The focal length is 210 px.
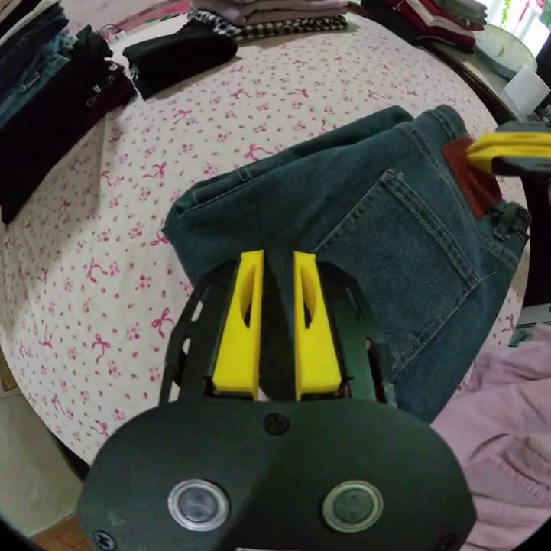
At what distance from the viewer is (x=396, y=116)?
192mm

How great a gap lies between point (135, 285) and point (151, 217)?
7.5 centimetres

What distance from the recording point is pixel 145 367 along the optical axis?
17.8cm

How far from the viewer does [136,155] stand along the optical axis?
22.4 cm

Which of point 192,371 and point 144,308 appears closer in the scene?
point 192,371

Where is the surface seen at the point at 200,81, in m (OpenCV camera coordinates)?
(-0.127, -0.317, 0.252)

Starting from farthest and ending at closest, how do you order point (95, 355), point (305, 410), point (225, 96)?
point (225, 96), point (95, 355), point (305, 410)

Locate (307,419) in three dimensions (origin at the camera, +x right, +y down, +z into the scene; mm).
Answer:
(8, 38, 49)

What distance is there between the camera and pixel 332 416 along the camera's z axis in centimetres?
5.0

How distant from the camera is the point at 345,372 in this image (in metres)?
0.067

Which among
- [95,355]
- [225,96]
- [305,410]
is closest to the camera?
[305,410]

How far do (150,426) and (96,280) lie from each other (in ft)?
0.745

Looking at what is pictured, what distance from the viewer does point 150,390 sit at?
0.174 meters

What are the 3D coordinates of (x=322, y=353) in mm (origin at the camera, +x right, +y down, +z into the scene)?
(16, 28, 73)

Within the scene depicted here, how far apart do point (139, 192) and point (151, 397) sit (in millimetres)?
224

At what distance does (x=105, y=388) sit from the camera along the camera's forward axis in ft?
0.569

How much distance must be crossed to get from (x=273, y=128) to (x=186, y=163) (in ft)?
0.370

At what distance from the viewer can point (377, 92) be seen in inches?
9.54

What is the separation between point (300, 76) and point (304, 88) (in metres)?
0.038

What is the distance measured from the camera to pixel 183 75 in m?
0.247

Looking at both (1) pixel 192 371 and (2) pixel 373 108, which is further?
(2) pixel 373 108

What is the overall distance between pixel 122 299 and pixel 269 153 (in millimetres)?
225
